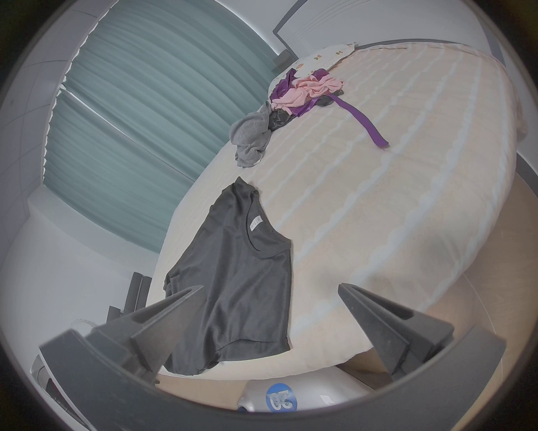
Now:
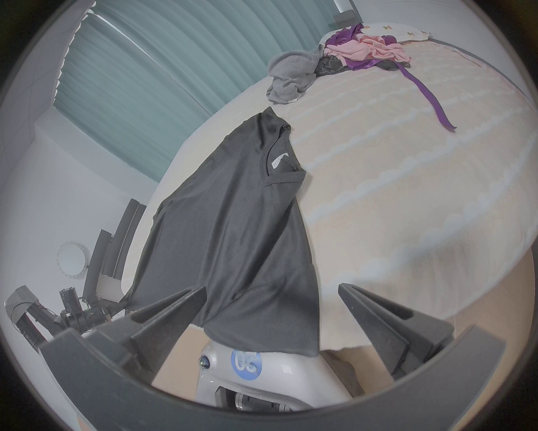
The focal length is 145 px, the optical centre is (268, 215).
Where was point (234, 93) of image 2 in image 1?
[210, 156]
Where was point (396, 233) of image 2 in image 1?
[350, 261]
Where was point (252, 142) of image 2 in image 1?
[232, 210]
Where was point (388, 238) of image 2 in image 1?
[345, 266]
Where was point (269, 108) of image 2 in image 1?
[239, 178]
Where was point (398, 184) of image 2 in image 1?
[344, 220]
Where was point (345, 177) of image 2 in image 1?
[306, 227]
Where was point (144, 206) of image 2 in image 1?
[148, 278]
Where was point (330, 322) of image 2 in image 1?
[322, 341]
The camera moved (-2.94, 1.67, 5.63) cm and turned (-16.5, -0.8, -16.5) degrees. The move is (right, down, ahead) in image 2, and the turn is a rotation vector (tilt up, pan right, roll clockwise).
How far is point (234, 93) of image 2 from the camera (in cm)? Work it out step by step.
In image 1: (210, 156)
Lens distortion: too large to triangulate
Estimated depth ~ 123.1 cm
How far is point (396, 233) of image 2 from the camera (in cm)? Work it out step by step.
In image 1: (350, 261)
Lens distortion: too large to triangulate
Estimated depth ~ 10.1 cm
